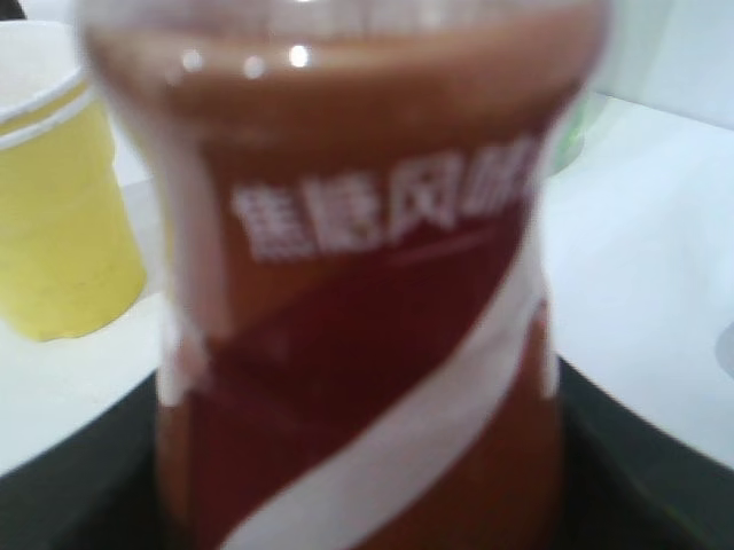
viewer distance to point (567,481) (millimeters) = 84
farther of point (552,250) and point (55,424) = point (552,250)
point (55,424) ↔ point (140,379) distance (millimeters) = 32
depth reading for point (642,299) (millimeters) = 220
farther from lens, point (653,371) or point (154,395) = point (653,371)
point (140,379) depth value (millimeters) = 219
spatial distance point (653,371) to point (642,299) (millimeters) = 35
direct distance point (567,481)–point (552,250) (millimeters) = 173
